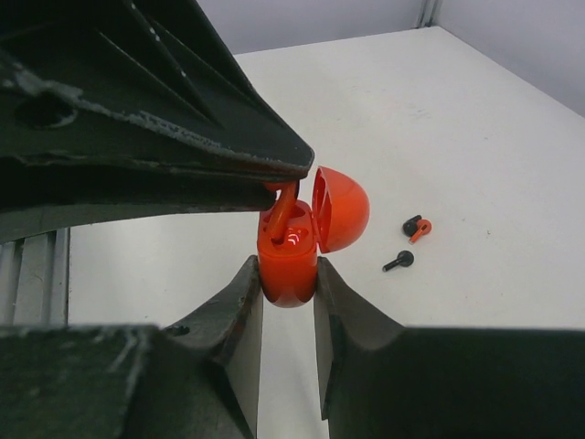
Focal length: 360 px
Q1. What is the true 3D distance from the surface at (214, 88) to the surface at (210, 190)? A rough figure will do. Use a full sentence.
A1. The 3D distance between the surface at (214, 88) and the surface at (210, 190) comes to 0.03 meters.

Q2. How far is the open red charging case seen at (291, 245) to the surface at (459, 32)? A rough figure will do. Use a full sentence.
A2. The estimated distance from the surface at (459, 32) to the open red charging case seen at (291, 245) is 0.80 meters.

Q3. At which pixel can you see a black earbud, and how far away, in meters?
A3. (398, 262), 0.34 meters

